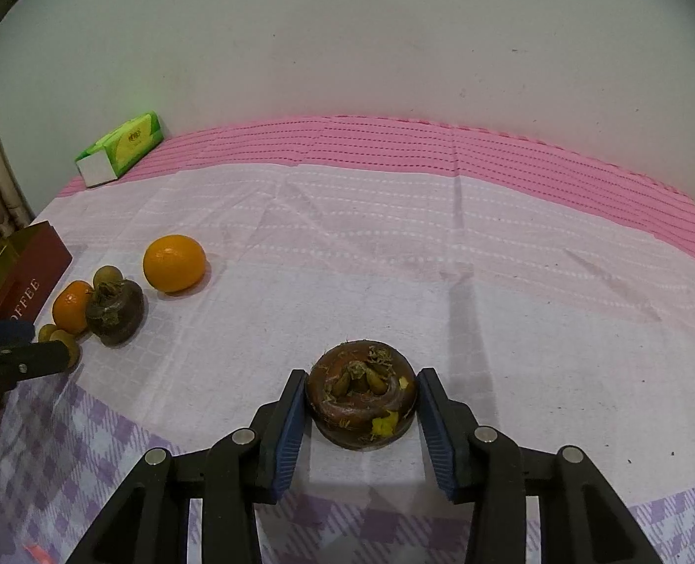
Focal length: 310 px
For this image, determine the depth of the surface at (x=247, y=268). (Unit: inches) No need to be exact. 7 inches
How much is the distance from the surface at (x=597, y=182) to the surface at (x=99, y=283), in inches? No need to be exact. 19 inches
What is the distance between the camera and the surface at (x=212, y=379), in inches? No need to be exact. 5 inches
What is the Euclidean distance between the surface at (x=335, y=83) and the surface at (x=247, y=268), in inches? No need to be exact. 11 inches
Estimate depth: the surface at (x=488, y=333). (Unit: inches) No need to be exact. 5 inches
